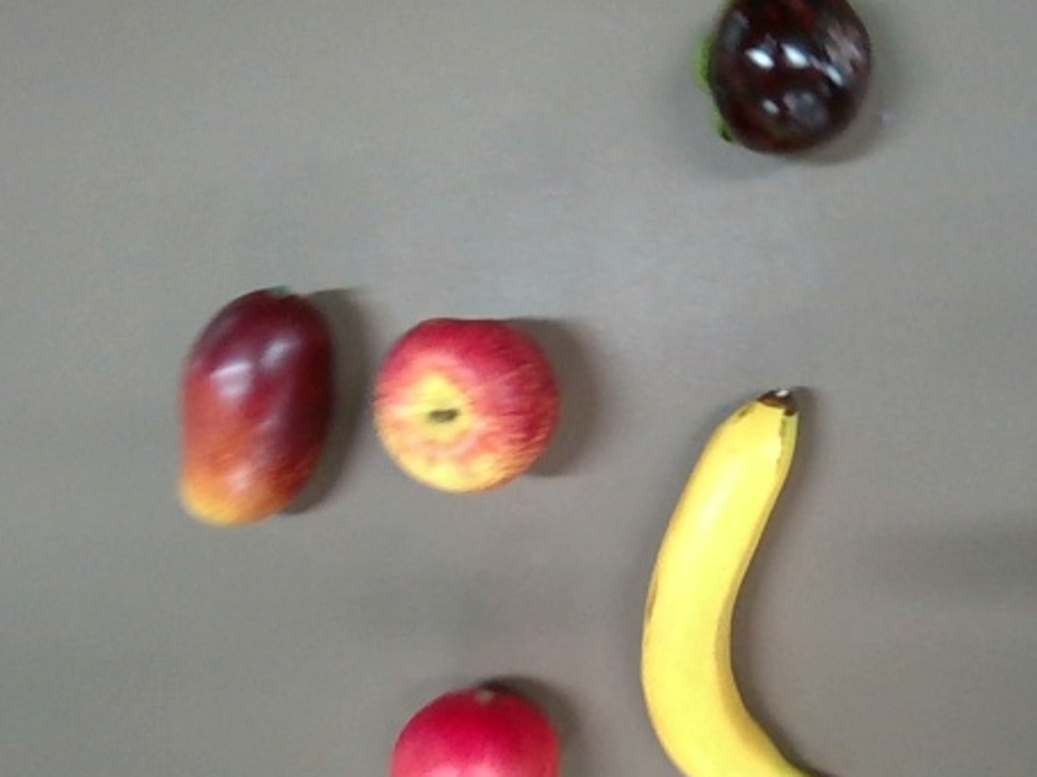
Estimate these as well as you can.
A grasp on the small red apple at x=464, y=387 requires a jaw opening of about 7.4cm.
